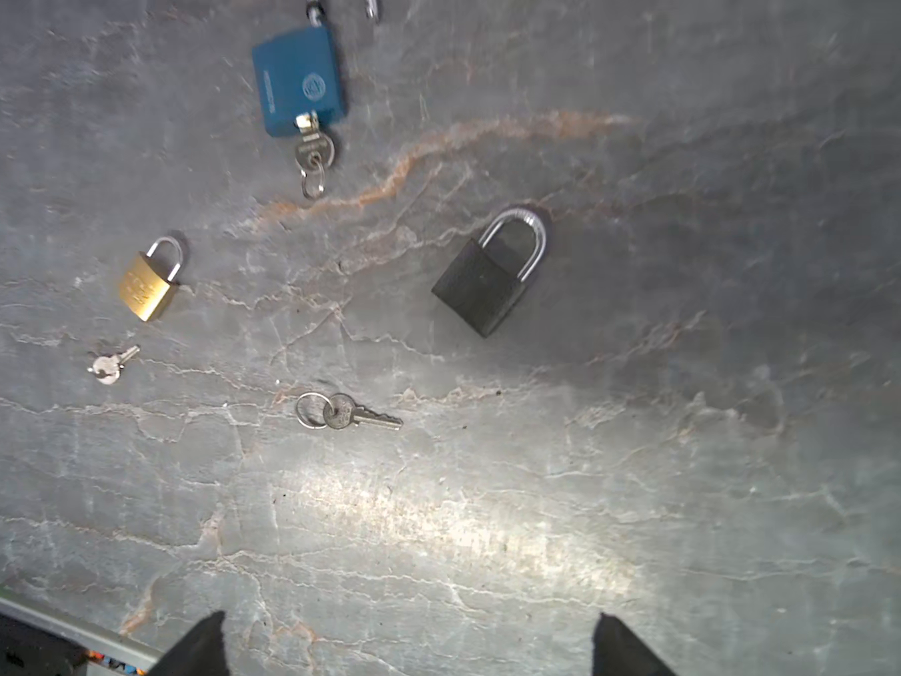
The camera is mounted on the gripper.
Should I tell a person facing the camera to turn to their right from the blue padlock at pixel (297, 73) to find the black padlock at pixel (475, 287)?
no
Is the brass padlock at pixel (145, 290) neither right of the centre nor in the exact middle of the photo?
yes
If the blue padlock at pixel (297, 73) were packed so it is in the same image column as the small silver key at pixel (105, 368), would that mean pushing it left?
yes
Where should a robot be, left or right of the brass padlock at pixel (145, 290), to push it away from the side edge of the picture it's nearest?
left
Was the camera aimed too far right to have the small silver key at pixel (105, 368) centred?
yes
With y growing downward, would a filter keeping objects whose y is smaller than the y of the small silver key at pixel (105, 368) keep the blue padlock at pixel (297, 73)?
yes
